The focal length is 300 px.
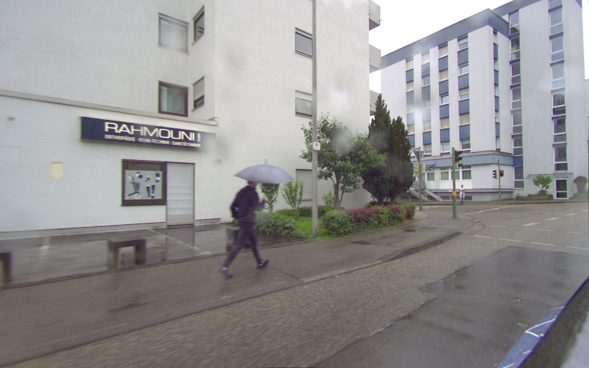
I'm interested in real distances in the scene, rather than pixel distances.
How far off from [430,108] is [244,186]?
3799cm

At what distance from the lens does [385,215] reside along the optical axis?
10.1 m

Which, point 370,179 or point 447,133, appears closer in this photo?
point 370,179

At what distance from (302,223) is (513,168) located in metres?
34.7

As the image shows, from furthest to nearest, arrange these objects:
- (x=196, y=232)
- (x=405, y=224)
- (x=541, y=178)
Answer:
(x=541, y=178), (x=405, y=224), (x=196, y=232)

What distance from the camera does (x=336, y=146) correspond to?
1167 centimetres

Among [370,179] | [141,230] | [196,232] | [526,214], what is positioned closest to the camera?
[141,230]

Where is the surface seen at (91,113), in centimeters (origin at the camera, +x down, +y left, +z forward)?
(-185, 568, 869)

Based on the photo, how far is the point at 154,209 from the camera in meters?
9.70

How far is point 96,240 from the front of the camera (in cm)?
863

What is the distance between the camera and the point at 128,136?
913cm

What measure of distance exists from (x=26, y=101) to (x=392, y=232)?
10.3m

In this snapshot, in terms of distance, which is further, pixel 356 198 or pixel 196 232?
pixel 356 198

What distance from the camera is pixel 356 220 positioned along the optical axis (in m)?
9.26

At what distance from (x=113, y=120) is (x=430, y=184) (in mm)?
36479

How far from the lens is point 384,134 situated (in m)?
12.8

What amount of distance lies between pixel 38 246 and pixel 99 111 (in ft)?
12.4

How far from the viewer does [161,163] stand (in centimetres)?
988

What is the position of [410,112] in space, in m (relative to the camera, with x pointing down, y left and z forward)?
(-8.54, -15.66, 39.74)

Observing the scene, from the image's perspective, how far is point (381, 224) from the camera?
1004cm

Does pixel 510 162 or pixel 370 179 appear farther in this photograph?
pixel 510 162

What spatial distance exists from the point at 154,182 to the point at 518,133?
128ft

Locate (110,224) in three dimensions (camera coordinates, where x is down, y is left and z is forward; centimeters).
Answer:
(124, 526, 892)
